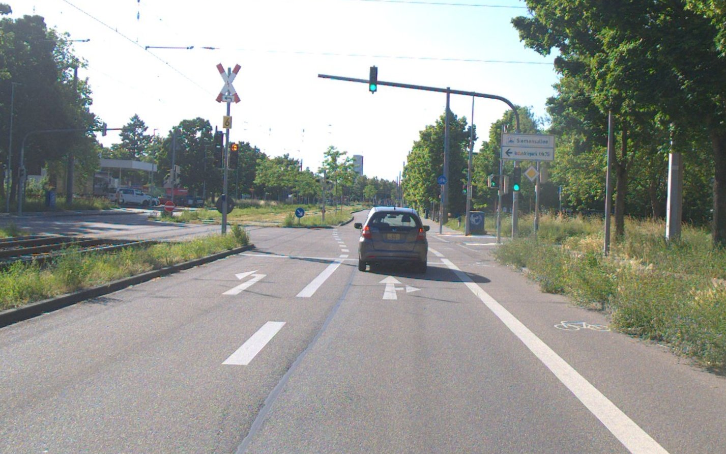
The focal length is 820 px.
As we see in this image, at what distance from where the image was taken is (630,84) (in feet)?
64.7

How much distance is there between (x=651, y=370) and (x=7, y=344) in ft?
21.5

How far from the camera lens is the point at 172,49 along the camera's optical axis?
24.7 meters

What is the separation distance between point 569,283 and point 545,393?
6.74 meters

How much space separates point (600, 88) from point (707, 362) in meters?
16.3

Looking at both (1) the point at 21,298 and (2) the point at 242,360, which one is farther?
(1) the point at 21,298

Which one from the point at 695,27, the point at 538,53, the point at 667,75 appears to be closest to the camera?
the point at 695,27

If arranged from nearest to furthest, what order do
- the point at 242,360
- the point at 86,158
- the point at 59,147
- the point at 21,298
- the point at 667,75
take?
the point at 242,360, the point at 21,298, the point at 667,75, the point at 59,147, the point at 86,158

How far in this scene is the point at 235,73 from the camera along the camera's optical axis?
89.5 feet

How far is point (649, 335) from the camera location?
32.4 feet

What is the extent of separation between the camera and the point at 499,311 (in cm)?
1263

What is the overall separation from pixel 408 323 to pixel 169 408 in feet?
17.0

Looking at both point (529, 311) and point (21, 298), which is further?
point (529, 311)

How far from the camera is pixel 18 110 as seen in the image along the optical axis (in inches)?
2359

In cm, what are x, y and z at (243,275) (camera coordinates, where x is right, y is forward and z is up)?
(-254, 1774, -97)

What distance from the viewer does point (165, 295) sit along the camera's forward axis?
1362 centimetres

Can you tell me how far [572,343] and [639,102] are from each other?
11532mm

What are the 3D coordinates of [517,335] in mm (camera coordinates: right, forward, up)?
(1917, 10166, -1288)

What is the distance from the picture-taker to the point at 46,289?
12.1 m

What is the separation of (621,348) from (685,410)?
117 inches

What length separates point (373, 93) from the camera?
28.0 meters

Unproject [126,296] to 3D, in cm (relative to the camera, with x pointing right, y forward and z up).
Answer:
(-372, 1327, -104)

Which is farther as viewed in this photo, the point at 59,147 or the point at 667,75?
the point at 59,147
